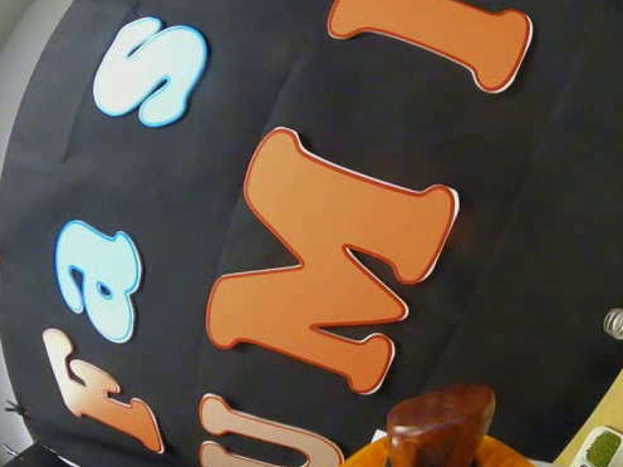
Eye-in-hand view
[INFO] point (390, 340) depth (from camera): 577 mm
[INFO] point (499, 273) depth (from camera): 529 mm
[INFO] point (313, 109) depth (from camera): 541 mm
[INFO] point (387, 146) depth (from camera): 529 mm
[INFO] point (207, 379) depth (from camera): 662 mm
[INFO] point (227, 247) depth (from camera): 602 mm
